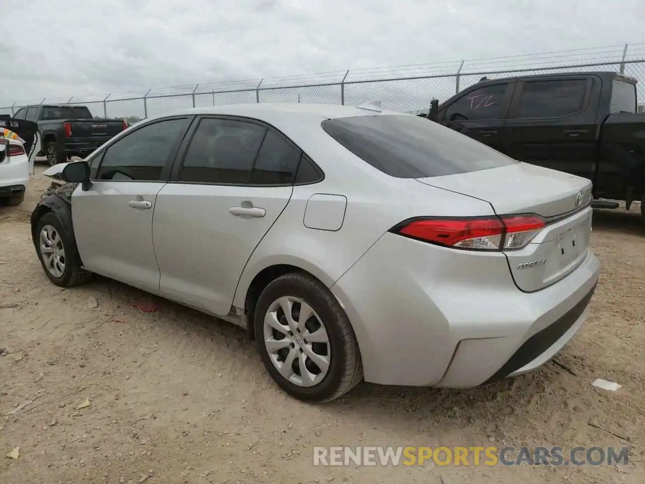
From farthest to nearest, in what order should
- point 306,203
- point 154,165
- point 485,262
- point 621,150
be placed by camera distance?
point 621,150
point 154,165
point 306,203
point 485,262

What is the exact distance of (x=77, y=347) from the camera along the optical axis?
3.38 meters

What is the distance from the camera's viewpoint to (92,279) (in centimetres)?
456

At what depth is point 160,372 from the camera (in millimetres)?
3090

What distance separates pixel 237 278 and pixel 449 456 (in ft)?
4.60

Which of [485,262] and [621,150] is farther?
[621,150]

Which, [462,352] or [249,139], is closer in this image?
[462,352]

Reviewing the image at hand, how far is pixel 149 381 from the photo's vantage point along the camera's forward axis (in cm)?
299

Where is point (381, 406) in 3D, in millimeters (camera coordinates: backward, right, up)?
(-2736, 310, -862)

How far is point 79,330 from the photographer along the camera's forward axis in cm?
363

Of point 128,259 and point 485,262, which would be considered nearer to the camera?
point 485,262

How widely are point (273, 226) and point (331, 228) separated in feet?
1.24

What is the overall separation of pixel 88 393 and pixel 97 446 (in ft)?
1.66

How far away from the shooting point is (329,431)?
8.32 ft

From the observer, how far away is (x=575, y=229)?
2584 mm

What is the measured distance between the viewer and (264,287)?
9.48ft

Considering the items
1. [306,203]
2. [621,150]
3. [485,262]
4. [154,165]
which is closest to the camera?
[485,262]

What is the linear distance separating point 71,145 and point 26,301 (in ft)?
30.8

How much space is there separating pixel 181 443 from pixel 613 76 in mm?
6292

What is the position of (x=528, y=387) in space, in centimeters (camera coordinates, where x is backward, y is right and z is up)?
(-285, 112, -79)

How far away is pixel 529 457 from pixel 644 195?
4995mm

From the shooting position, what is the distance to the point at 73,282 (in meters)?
4.33

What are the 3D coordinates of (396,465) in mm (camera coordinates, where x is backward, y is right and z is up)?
(-2303, 326, -986)
